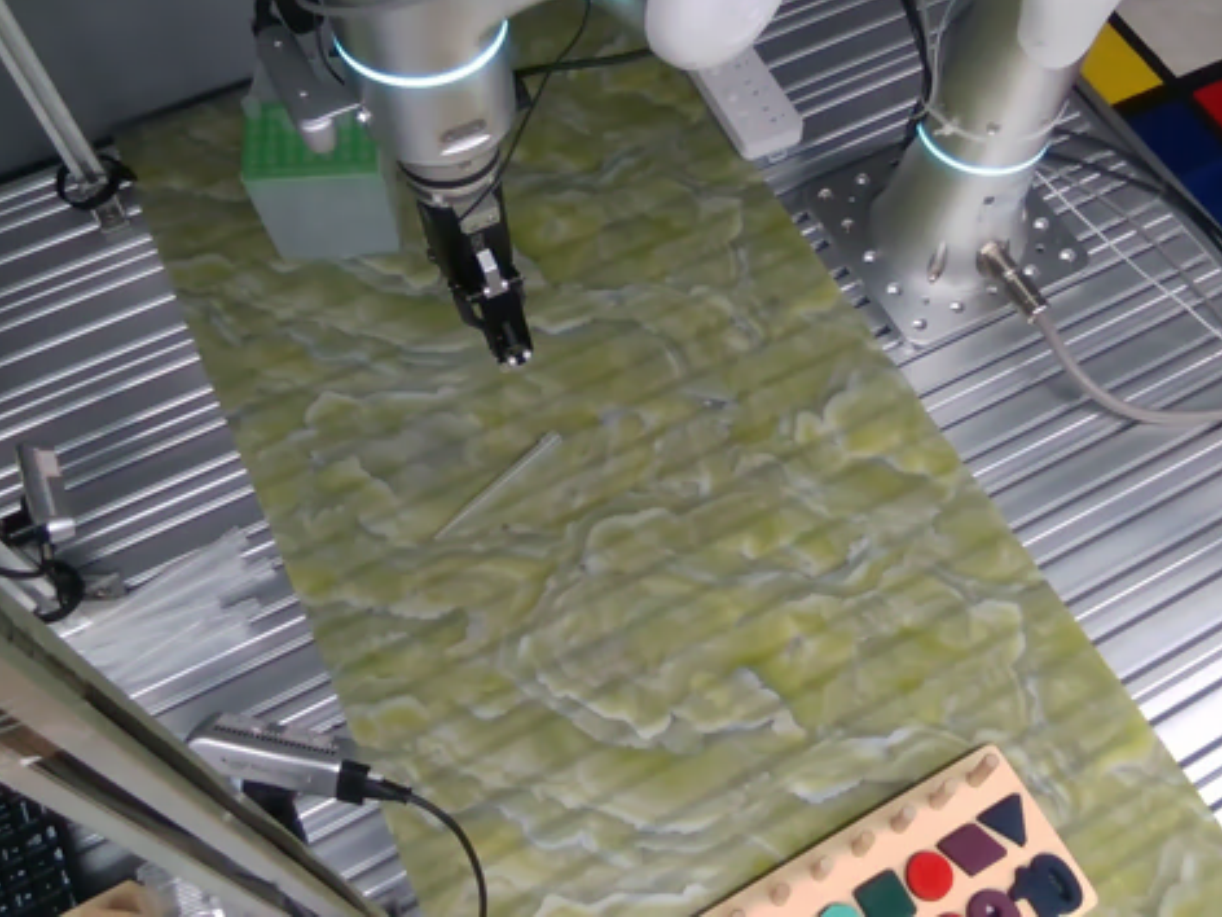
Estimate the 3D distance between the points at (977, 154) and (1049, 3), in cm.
18.3
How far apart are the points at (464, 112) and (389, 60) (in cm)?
5.9
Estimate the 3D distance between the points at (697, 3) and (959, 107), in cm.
48.0
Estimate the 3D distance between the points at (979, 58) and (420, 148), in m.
0.496
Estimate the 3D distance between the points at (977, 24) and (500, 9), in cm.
45.4
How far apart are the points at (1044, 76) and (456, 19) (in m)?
0.537
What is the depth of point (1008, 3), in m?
0.918
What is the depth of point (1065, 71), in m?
0.984
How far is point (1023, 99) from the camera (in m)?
0.997
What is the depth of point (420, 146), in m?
0.726
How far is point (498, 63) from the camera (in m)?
0.716
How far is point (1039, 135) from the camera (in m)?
1.050
